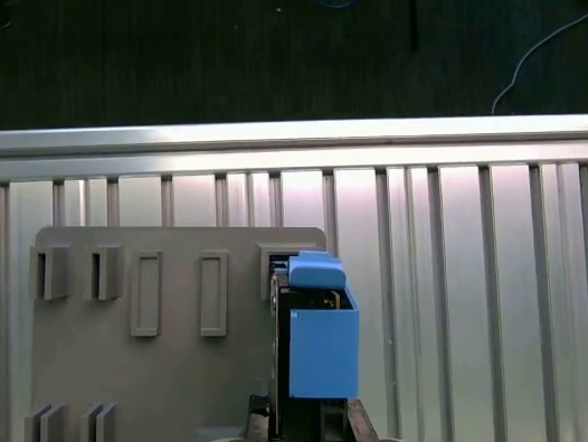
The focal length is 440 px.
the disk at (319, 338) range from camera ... 0.12 meters
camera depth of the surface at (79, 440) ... 0.29 meters
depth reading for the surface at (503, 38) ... 1.22 meters
